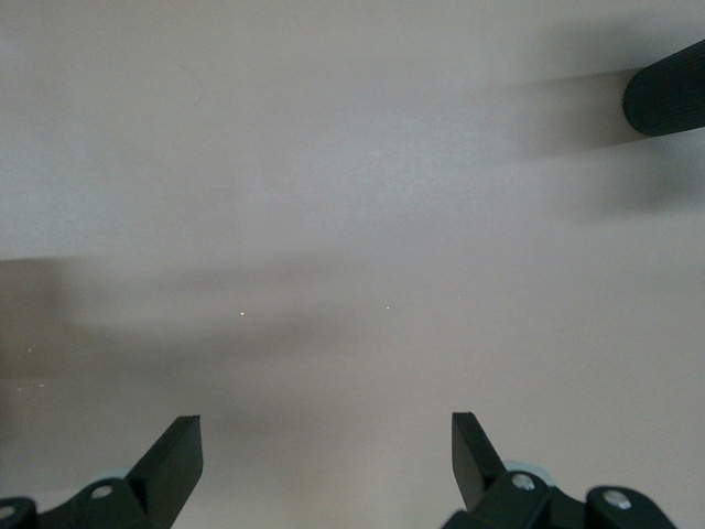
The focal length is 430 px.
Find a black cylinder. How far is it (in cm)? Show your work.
Location: (665, 105)
Opposite edges: (663, 58), (663, 135)
Size in pixels = 135 - 58 = 77 px
True size: about 9.1 cm
Depth = focal length * true size / size in pixels = 430 * 9.1 / 77 = 50.8 cm
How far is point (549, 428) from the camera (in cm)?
64.1
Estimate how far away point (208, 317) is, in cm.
61.0
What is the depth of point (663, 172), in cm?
59.5
